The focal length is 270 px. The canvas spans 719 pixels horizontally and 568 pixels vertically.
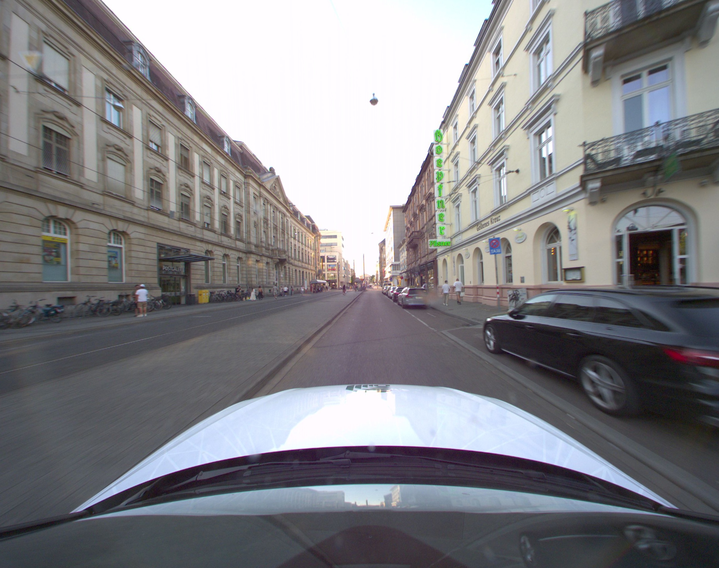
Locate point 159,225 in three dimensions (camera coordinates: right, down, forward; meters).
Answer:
(-16.41, -4.48, 21.56)

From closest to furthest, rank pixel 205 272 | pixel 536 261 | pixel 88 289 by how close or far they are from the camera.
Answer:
pixel 536 261, pixel 88 289, pixel 205 272

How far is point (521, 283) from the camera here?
13065 millimetres

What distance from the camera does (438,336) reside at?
26.6 ft

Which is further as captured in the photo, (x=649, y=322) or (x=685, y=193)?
(x=685, y=193)

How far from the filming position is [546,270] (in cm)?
1183

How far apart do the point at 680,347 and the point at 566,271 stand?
8.85 metres

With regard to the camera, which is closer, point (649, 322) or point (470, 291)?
point (649, 322)

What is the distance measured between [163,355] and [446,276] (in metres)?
24.5

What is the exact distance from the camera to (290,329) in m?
8.64

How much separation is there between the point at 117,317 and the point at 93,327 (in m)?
5.31

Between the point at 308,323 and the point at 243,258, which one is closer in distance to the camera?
the point at 308,323

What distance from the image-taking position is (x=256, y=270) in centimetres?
3822

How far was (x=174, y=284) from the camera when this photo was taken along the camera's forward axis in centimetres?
2365

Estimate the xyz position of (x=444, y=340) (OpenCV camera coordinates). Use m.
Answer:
(2.25, 1.61, 7.57)

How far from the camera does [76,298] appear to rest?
1519 centimetres

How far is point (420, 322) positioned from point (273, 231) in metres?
40.0

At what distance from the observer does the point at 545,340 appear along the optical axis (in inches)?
161

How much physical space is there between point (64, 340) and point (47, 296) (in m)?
8.79

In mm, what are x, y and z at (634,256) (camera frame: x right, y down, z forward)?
(17378, -1670, 17313)

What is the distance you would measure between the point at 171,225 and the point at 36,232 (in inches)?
383

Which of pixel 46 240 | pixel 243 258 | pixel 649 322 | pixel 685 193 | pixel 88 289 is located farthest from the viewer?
pixel 243 258

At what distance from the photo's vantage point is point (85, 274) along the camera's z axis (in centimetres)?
1587
